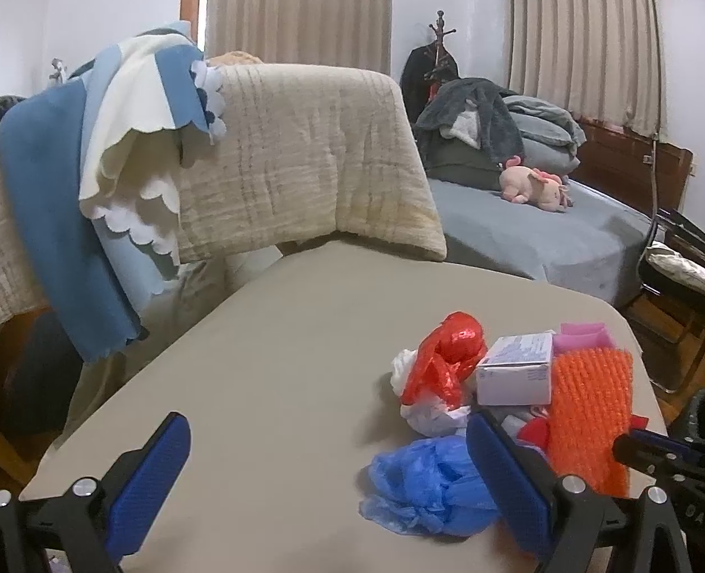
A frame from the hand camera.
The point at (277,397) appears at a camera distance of 29.0 cm.
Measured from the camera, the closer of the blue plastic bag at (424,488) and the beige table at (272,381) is the blue plastic bag.
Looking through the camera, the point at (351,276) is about 49.2 cm away.
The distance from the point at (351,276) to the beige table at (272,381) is 22.5 cm.
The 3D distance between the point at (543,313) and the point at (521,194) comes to 99.2 cm.
